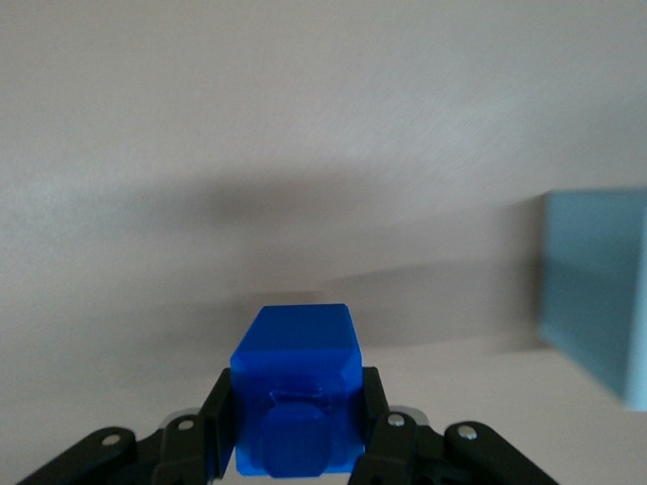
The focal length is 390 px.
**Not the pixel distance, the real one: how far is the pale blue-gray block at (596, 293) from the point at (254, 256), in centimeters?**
18.4 cm

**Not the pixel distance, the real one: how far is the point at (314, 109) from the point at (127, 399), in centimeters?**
22.4 cm

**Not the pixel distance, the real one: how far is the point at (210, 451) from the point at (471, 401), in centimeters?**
19.8 cm

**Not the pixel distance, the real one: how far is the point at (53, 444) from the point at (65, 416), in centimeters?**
2.4 cm

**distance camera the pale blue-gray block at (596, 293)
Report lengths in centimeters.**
18.8 cm

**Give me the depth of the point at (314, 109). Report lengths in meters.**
0.220 m

